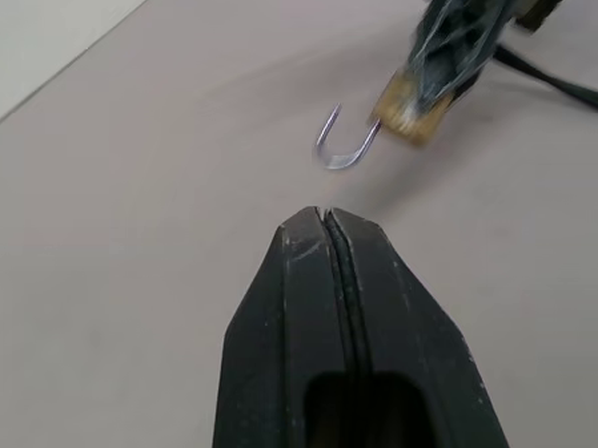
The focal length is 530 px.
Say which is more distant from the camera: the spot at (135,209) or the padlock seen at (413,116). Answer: The spot at (135,209).
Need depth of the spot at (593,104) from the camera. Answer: Roughly 25.9 cm.
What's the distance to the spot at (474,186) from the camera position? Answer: Roughly 23.2 cm.
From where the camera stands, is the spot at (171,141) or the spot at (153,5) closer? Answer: The spot at (171,141).
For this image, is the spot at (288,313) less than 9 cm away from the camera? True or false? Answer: True.
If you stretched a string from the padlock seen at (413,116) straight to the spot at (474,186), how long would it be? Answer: Roughly 6.2 cm.
